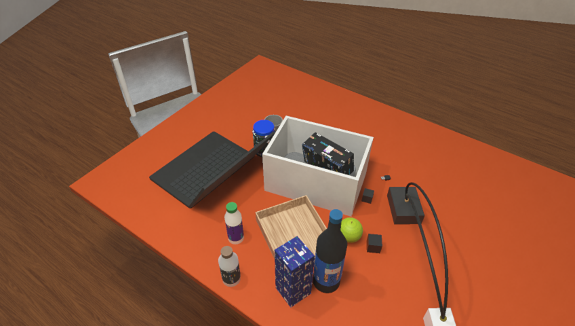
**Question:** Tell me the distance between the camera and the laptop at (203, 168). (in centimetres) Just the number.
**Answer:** 142

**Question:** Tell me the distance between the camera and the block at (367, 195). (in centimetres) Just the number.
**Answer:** 131

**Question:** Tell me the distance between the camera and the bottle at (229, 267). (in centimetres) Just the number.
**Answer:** 105

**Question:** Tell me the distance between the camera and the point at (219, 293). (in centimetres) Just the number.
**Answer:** 111

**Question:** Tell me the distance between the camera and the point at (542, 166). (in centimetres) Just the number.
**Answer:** 146

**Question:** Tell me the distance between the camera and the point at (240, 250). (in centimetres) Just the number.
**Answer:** 121

